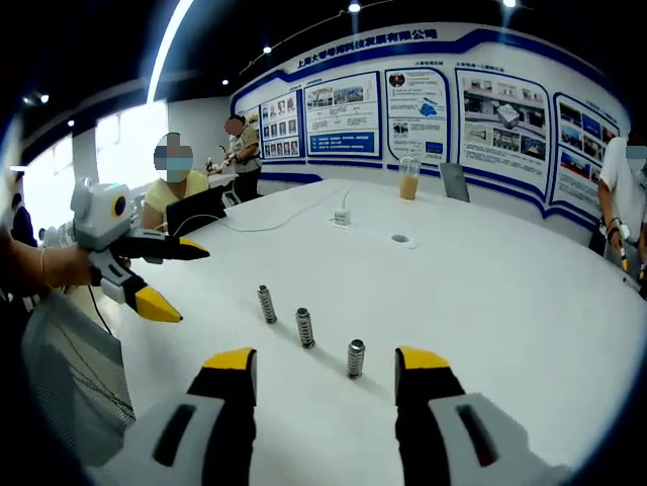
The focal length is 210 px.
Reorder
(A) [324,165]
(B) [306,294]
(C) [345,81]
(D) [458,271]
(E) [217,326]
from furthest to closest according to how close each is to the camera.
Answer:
(A) [324,165]
(C) [345,81]
(D) [458,271]
(B) [306,294]
(E) [217,326]

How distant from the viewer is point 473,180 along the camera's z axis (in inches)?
62.16

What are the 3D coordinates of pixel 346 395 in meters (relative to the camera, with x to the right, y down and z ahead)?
(0.020, 0.147, 0.179)

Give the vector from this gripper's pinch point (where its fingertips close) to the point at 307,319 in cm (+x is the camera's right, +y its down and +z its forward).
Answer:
(-2.4, 1.2, 9.2)

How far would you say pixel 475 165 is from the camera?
1.500 meters

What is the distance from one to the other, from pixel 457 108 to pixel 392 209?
165.1 centimetres

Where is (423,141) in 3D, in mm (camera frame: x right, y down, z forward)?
(952, -1081, 1756)

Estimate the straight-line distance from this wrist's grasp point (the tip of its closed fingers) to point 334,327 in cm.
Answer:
14.6

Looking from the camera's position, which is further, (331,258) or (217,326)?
(331,258)

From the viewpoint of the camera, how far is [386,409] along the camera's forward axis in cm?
15.9

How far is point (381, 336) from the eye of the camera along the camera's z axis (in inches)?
9.71

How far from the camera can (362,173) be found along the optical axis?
7.959ft

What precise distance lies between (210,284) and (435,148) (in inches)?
84.12

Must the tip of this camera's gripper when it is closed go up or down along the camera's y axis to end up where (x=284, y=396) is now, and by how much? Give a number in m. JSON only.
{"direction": "down", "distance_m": 0.088}

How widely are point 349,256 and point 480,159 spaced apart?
1.891m

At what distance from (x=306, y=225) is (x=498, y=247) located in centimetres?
54.0

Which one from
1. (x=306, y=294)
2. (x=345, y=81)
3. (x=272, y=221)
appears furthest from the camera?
(x=345, y=81)

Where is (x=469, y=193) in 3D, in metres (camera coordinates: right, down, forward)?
(1.373, -0.544, 1.665)

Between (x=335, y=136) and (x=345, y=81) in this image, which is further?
(x=335, y=136)

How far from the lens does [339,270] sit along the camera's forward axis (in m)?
0.384

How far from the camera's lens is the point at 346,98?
2.057 m

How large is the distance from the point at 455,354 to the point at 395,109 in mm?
2295

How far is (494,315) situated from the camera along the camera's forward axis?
243mm

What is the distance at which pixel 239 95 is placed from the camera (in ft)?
10.921

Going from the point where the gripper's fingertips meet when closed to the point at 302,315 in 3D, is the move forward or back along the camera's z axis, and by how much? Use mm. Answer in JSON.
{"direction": "forward", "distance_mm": 88}

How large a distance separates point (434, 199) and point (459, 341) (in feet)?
2.461

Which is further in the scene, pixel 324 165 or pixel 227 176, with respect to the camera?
pixel 324 165
